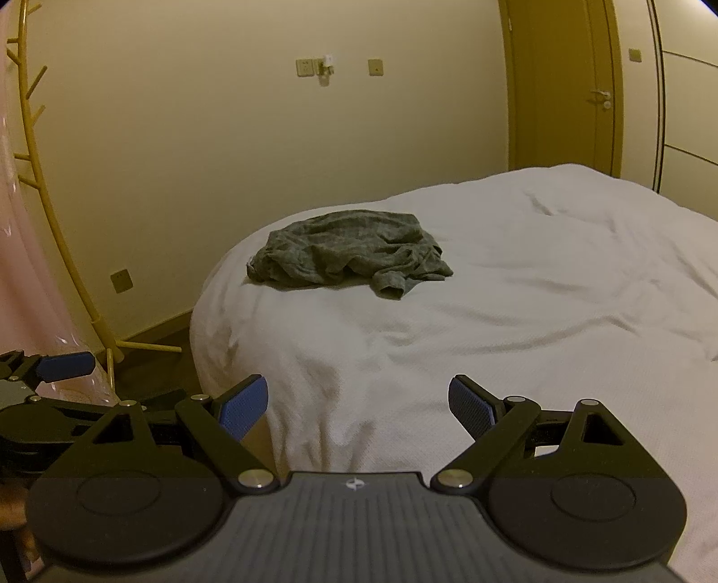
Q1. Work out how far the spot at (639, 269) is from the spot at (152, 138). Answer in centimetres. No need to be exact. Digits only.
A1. 179

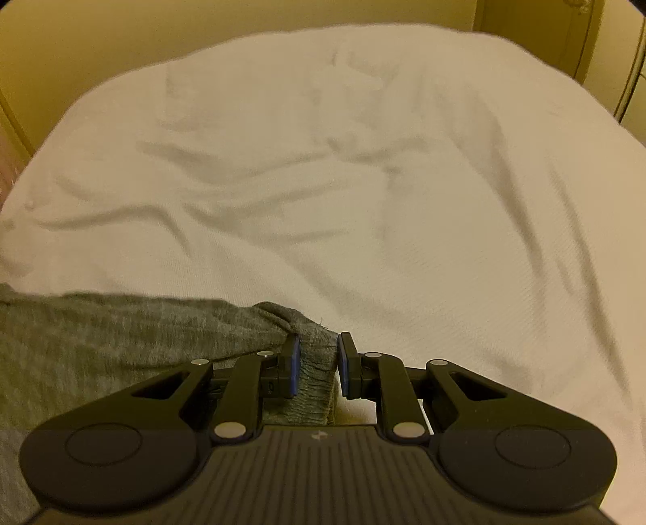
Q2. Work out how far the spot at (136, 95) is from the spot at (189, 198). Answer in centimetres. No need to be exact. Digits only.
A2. 41

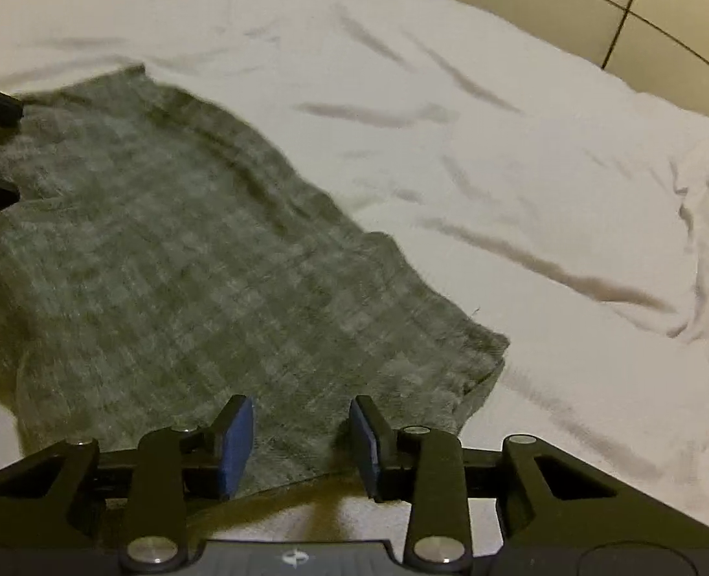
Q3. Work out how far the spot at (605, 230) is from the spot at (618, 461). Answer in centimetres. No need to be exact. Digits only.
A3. 23

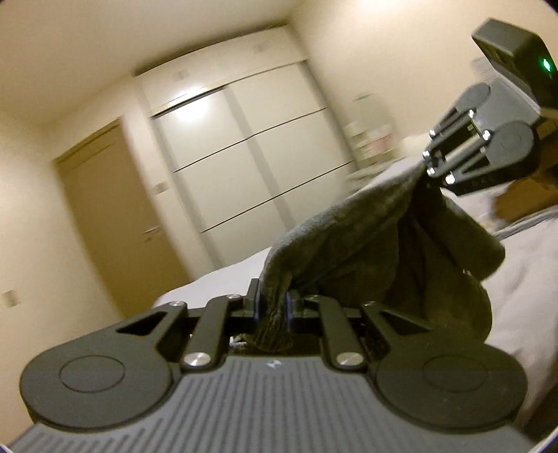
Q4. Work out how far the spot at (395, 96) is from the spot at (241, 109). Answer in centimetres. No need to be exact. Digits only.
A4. 137

